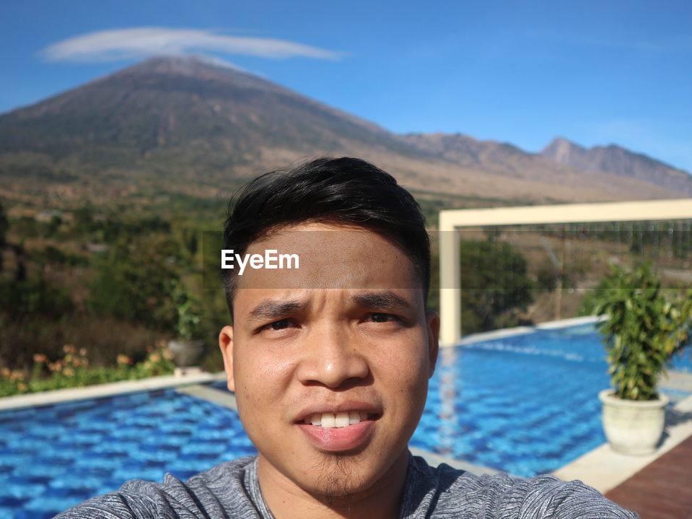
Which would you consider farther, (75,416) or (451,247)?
(451,247)

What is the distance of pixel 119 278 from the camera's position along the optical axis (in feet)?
35.7

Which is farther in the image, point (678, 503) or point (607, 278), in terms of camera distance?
point (607, 278)

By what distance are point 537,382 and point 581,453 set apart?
340 centimetres

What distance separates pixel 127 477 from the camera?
5.62 metres

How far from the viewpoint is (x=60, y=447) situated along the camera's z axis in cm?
617

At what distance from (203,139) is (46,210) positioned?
35.7 m

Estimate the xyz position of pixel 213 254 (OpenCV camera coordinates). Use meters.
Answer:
(-2.47, -0.09, 10.44)

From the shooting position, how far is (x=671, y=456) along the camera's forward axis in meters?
5.26

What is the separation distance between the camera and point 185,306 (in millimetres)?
8885

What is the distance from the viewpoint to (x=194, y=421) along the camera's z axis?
7140mm

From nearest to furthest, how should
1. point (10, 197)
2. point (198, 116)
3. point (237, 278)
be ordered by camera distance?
point (237, 278)
point (10, 197)
point (198, 116)

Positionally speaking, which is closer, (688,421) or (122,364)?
(688,421)

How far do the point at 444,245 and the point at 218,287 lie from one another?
5374mm

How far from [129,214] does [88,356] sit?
71.0 feet

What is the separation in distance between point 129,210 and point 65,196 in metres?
6.29

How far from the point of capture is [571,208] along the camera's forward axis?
1069 centimetres

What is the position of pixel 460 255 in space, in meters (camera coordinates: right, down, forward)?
(2.75, -0.09, 13.59)

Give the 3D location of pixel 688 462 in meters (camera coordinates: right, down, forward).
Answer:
(3.08, 1.82, 5.08)

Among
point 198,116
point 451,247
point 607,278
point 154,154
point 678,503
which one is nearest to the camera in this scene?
point 678,503

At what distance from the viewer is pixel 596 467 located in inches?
197

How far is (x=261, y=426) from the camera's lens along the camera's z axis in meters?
0.85

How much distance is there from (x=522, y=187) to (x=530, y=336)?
54.4 meters
